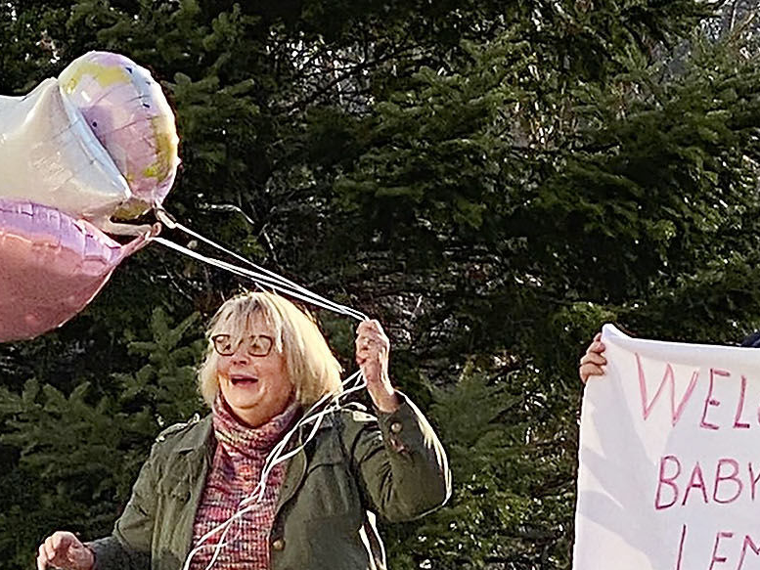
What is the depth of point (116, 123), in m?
9.984
